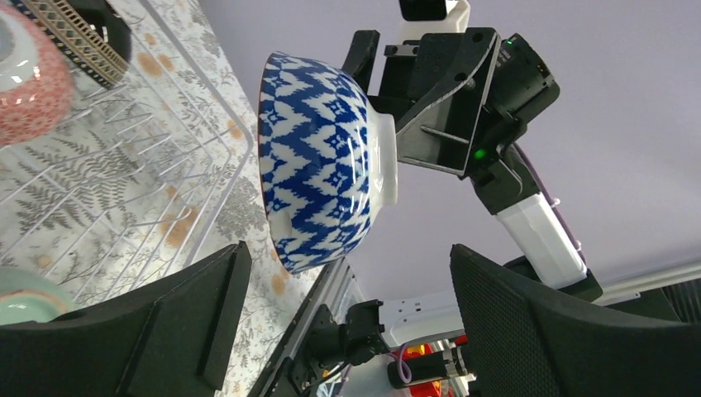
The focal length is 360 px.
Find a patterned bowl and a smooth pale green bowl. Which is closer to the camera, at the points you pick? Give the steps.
Patterned bowl: at (327, 142), depth ≈ 14.5 cm
Smooth pale green bowl: at (35, 301), depth ≈ 22.5 cm
Depths: 14.5 < 22.5
Answer: patterned bowl
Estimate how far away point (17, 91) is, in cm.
25.3
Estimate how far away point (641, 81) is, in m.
0.658
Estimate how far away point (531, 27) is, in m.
0.666
